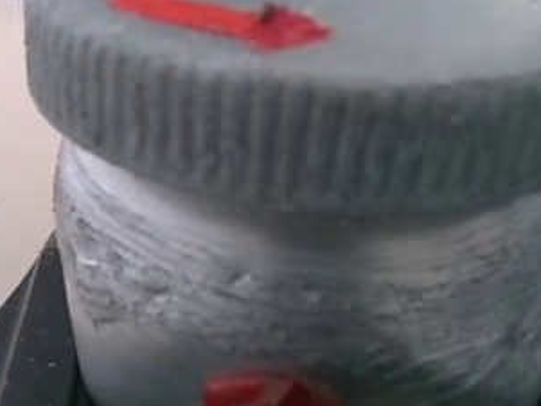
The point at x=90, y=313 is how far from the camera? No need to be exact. 59 mm
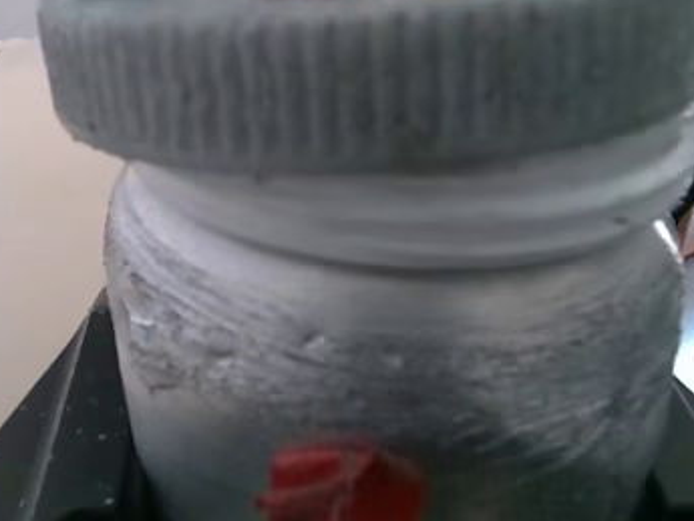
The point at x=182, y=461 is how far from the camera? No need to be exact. 60 mm
